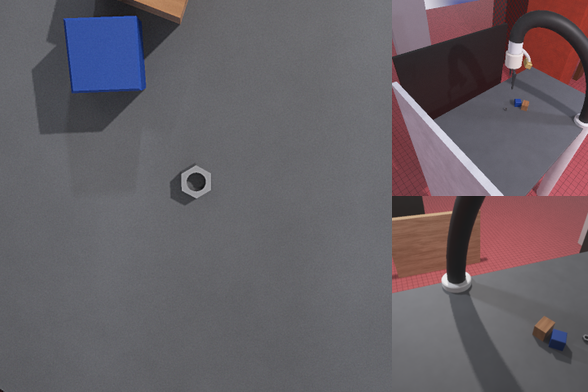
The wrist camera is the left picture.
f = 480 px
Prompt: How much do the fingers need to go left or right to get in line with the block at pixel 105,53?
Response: Left by 0.050 m

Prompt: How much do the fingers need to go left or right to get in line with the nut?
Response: Left by 0.008 m

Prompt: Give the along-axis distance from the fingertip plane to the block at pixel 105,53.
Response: 0.154 m

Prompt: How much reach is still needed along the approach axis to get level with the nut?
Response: 0.180 m

